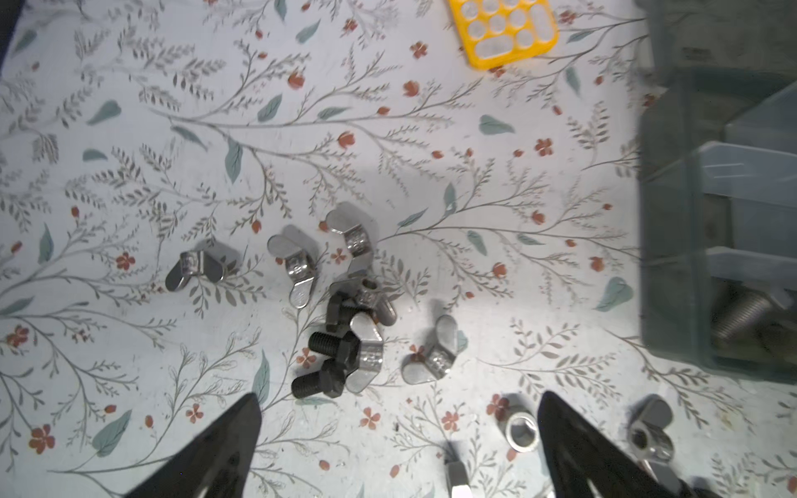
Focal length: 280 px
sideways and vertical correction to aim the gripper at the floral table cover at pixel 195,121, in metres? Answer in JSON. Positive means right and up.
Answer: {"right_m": -0.179, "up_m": 0.071}
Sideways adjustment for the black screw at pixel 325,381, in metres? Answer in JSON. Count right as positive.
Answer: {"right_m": -0.048}
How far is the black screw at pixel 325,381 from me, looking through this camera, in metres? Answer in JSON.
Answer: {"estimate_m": 0.187}
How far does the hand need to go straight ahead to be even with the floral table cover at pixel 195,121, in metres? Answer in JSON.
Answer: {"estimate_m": 0.213}
